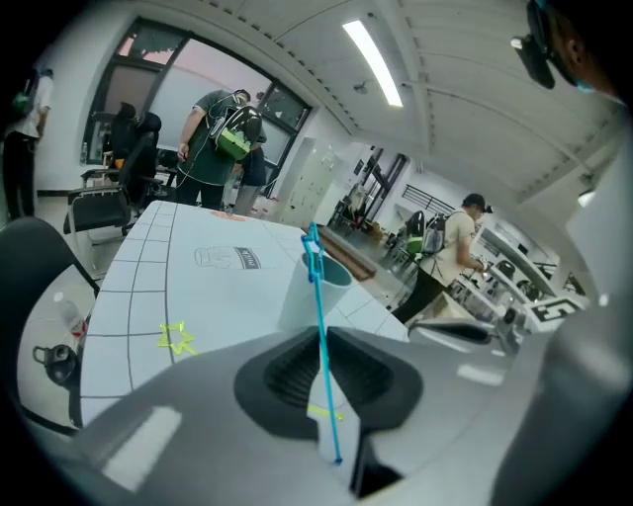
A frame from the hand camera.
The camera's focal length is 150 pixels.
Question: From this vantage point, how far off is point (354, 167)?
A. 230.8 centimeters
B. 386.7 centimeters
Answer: B.

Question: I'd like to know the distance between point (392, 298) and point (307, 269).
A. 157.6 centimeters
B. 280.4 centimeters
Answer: B.

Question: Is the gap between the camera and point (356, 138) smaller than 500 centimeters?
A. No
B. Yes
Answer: B.

